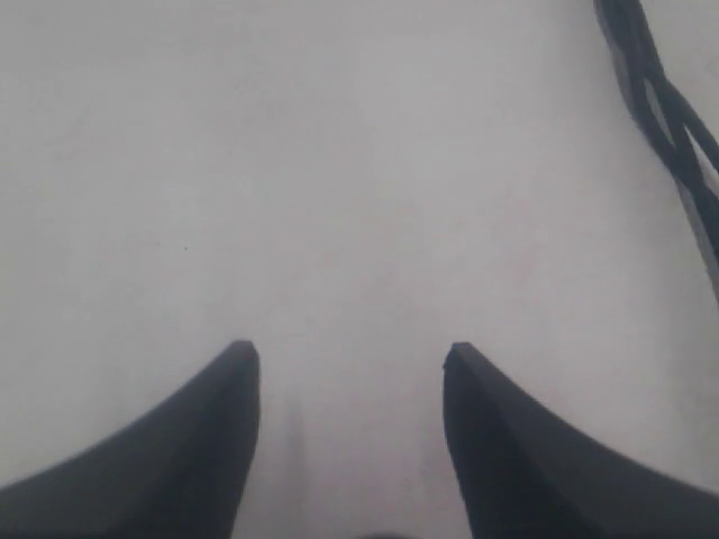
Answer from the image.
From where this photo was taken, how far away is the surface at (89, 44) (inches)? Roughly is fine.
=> around 10 inches
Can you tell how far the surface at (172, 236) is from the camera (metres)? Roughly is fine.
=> around 0.23 metres
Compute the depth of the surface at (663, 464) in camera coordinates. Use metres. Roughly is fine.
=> around 0.21 metres
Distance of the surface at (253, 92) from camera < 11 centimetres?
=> no
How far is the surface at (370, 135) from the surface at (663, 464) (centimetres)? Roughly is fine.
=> around 18 centimetres
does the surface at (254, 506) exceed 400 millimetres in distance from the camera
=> no
